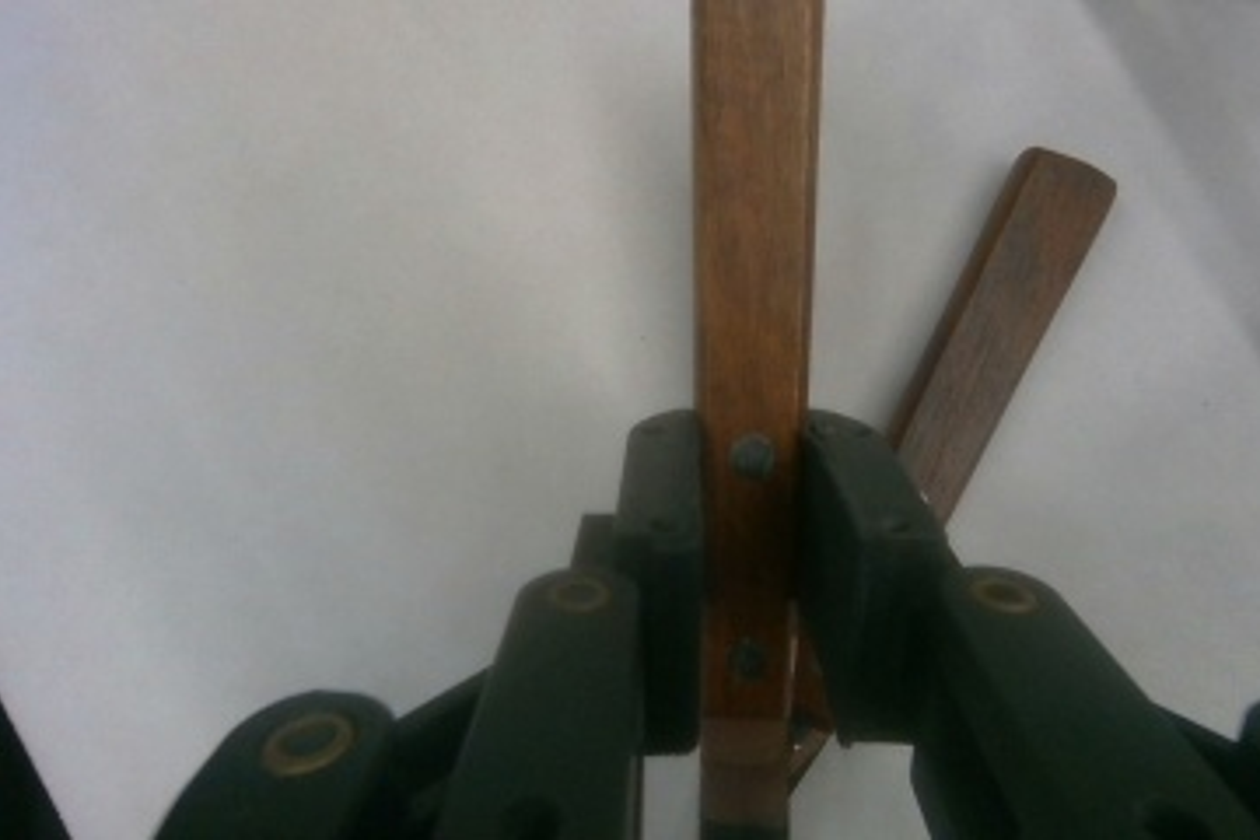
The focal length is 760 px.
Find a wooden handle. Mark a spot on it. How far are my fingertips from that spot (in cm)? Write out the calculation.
Where the fingertips would meet: pixel (741, 464), depth ~ 11.2 cm
Wooden handle: pixel (757, 36), depth ~ 7.6 cm
Ahead = object depth - fingertip depth = 7.6 - 11.2 = -3.6 cm
Right of the fingertips ~ -0.1 cm
Down from the fingertips ~ -4.5 cm
Straight-line distance = sqrt(ahead**2 + right**2 + down**2) = sqrt((-3.6)**2 + (-0.1)**2 + (-4.5)**2) = 5.8 cm
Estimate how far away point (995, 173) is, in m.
0.130
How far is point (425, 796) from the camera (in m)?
0.060
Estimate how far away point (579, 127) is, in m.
0.134
